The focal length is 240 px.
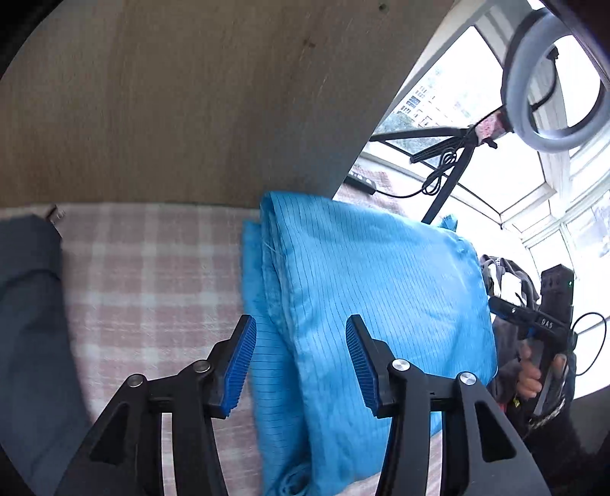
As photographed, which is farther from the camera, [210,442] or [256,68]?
[256,68]

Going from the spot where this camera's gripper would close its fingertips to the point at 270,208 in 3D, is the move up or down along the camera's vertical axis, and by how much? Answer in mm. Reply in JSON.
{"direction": "up", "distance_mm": 68}

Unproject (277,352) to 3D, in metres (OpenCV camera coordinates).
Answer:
(-0.014, 0.057, 0.131)

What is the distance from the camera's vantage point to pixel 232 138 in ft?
0.41

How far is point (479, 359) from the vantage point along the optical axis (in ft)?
0.60

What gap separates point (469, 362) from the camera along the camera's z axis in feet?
0.57

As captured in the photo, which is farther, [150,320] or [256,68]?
[150,320]

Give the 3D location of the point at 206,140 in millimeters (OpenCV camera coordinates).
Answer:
(-57, -69, 121)

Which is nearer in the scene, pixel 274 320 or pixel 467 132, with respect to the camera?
pixel 274 320

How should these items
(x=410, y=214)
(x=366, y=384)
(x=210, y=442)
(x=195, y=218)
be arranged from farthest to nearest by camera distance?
(x=410, y=214) → (x=195, y=218) → (x=366, y=384) → (x=210, y=442)

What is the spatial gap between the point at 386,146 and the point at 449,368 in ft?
1.07

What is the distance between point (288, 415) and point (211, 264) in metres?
0.11

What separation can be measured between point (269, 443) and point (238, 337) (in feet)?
0.25

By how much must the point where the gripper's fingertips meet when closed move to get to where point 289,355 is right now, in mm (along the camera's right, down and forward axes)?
(-7, 25, 1)

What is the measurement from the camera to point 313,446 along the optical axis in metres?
0.10

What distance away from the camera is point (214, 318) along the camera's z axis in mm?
141

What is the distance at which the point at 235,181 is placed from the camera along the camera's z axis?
15.5 centimetres

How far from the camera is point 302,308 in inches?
5.24

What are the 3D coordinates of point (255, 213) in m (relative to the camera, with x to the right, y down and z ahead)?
(-0.037, -0.034, 0.185)

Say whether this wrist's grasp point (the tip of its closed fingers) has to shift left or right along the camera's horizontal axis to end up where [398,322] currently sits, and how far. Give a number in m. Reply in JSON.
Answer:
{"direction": "right", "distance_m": 0.072}

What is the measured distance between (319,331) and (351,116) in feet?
0.44

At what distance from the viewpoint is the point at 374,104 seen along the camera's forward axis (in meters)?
0.12

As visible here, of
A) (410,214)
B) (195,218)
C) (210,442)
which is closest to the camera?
(210,442)

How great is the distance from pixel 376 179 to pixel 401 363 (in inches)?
10.86

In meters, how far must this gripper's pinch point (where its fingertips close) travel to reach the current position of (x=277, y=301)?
0.02

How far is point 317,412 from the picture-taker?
4.27 inches

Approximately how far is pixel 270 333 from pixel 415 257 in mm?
146
